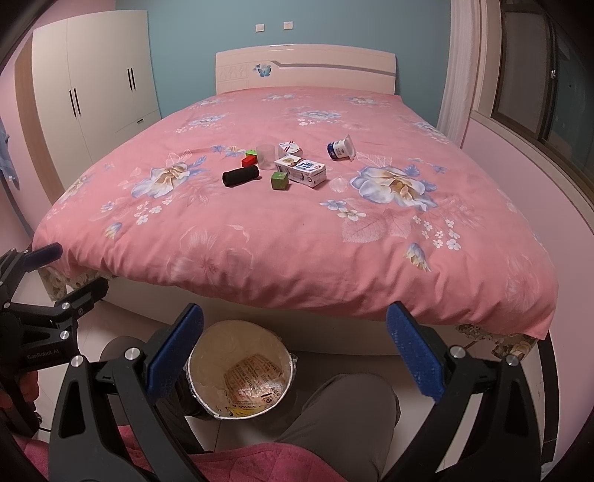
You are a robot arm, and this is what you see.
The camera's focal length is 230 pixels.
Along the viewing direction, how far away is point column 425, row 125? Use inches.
38.8 inches or so.
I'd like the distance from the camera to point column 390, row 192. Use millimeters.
Roughly 462 millimeters.
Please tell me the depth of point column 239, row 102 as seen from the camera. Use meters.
I'd estimate 1.383 meters.
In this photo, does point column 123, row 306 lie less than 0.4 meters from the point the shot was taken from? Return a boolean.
false
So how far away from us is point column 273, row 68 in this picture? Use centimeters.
Estimated at 169.5 centimeters.
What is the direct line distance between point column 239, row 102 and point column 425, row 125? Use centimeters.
Roughly 124.5 centimeters.
